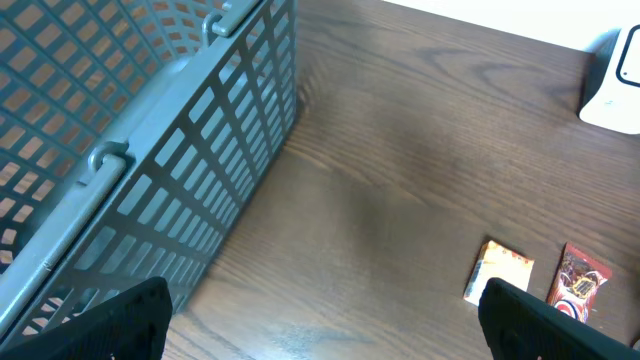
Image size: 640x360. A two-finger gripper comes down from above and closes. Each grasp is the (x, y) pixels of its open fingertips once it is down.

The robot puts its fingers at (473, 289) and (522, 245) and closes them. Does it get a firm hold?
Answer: No

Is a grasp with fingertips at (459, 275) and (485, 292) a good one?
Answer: Yes

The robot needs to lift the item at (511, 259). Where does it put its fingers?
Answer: [[464, 265], [525, 296]]

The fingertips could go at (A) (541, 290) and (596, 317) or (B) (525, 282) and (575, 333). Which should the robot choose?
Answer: A

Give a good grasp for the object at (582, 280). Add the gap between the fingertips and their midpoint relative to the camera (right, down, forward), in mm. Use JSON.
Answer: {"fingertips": [[540, 277], [595, 323]], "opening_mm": 68, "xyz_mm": [281, 138, 370]}

